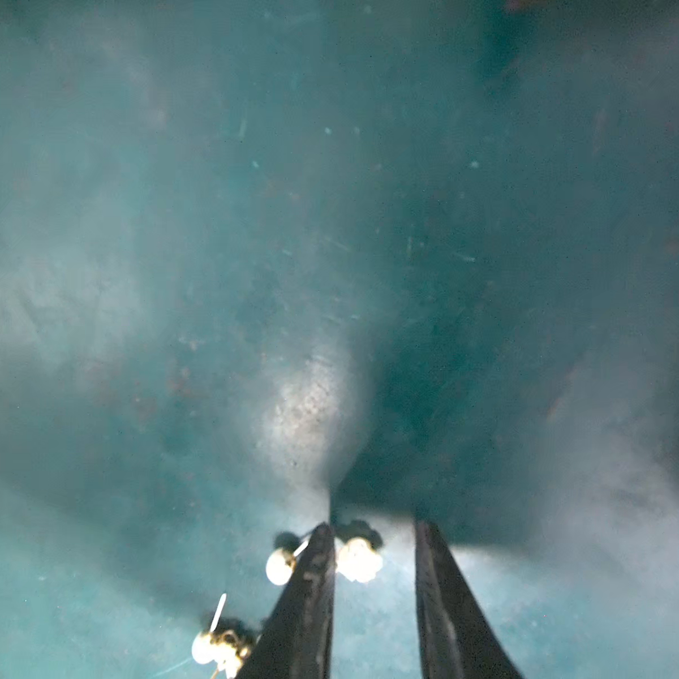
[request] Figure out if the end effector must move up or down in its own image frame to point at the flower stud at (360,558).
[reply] To face the flower stud at (360,558) head-on, the arm should shift in its camera frame down.
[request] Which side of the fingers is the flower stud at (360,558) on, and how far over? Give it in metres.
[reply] I need to move sideways to line up with the flower stud at (360,558), and the move is 0.004 m left.
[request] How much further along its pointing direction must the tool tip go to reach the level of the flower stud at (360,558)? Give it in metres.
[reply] The flower stud at (360,558) lies ahead of the gripper tips, along the gripper axis, by 0.007 m.
